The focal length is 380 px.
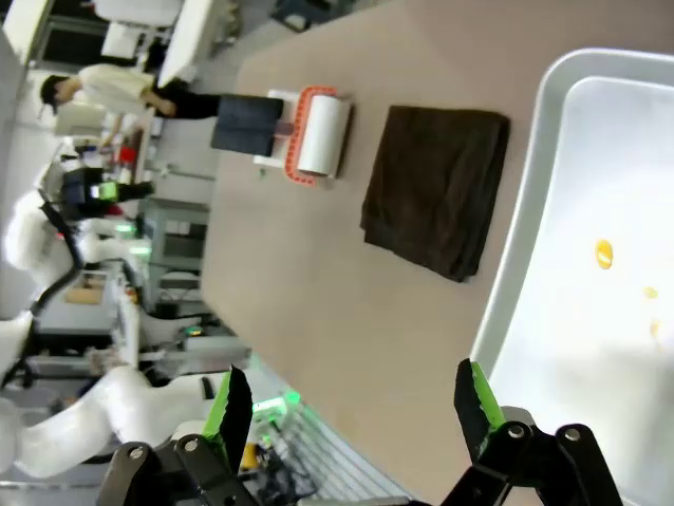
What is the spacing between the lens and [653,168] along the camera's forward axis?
22.0 centimetres

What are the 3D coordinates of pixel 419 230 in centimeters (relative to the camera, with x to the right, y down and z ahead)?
(8.6, -2.3, 39.4)

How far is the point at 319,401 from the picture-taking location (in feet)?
1.705

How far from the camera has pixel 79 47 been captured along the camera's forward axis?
4429 millimetres

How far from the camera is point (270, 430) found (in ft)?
2.635

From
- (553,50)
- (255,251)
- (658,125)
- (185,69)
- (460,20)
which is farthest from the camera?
(185,69)

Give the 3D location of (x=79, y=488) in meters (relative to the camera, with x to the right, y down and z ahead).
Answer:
(-2.365, 2.147, 2.483)

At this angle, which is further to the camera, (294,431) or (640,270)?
(294,431)

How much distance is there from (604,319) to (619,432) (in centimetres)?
9.4

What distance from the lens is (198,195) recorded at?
147.82 inches

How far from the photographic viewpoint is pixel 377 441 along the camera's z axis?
428 mm

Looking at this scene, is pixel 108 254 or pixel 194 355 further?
pixel 194 355

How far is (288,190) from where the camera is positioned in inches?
24.56

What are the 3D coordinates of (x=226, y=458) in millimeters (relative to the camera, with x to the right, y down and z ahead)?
(-30, 56, 91)

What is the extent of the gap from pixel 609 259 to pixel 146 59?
16.373 ft

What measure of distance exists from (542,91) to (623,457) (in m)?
0.310

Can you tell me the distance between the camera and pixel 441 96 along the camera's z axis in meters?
0.393

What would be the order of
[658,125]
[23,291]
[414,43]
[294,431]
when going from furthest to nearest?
1. [23,291]
2. [294,431]
3. [414,43]
4. [658,125]

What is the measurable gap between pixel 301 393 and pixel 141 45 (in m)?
5.035

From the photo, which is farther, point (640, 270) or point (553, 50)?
point (553, 50)

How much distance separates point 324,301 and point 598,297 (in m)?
0.355

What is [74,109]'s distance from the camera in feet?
14.752

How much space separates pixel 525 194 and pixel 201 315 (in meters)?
2.306
